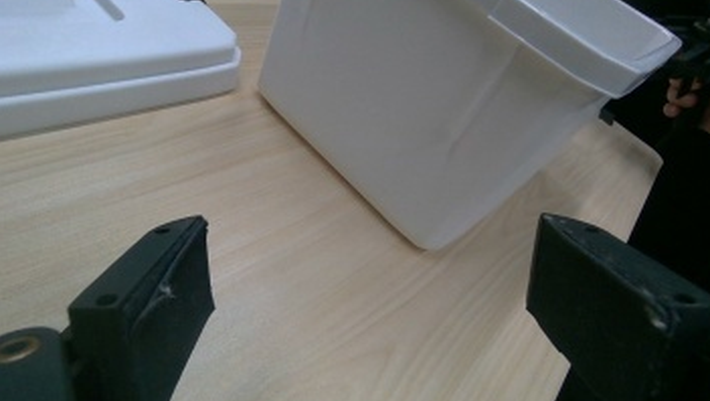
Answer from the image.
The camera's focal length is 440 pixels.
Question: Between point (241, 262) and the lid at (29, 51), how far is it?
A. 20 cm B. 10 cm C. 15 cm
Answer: C

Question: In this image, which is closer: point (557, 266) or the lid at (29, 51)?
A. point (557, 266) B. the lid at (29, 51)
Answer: A

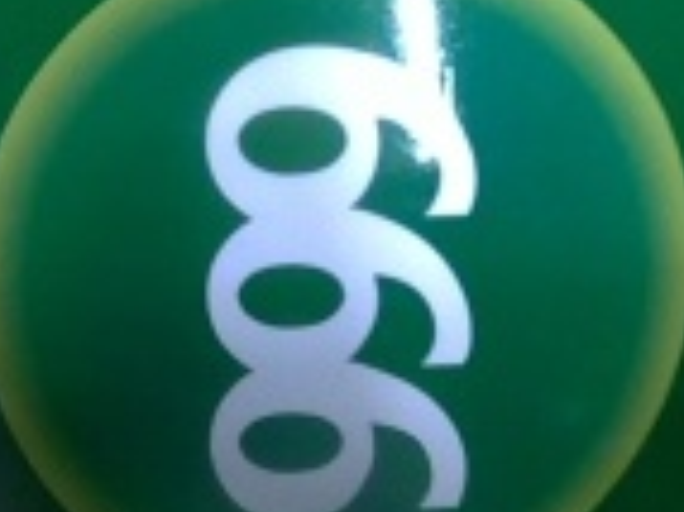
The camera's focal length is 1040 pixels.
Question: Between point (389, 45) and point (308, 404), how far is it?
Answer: 3 cm

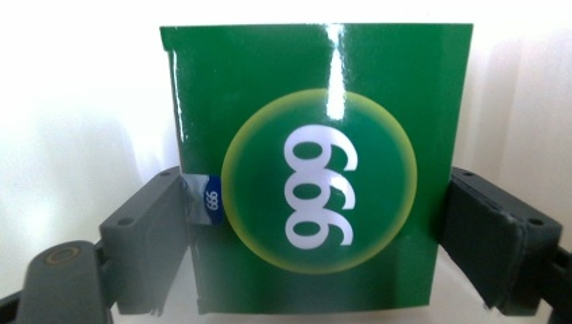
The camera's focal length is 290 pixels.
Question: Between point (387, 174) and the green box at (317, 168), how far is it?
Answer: 2 cm

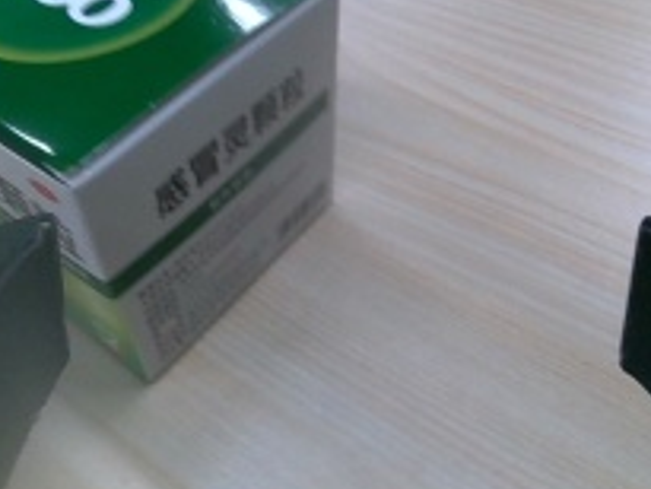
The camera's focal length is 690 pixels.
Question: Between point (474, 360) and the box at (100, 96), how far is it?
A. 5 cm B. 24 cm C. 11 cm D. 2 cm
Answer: C

